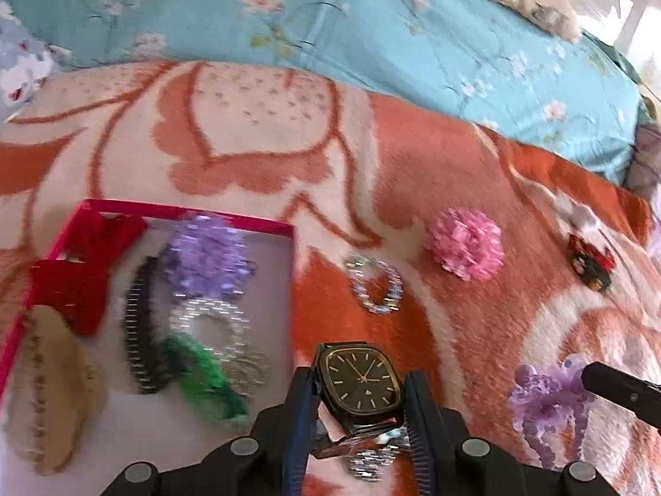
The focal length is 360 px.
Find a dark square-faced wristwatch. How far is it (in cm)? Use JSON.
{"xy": [358, 387], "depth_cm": 11.6}
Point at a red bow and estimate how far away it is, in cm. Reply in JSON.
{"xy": [72, 284], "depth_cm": 20.8}
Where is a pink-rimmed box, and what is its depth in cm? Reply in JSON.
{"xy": [179, 440], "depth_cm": 19.5}
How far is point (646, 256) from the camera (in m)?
0.589
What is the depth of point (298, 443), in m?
0.088
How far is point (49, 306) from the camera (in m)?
0.185
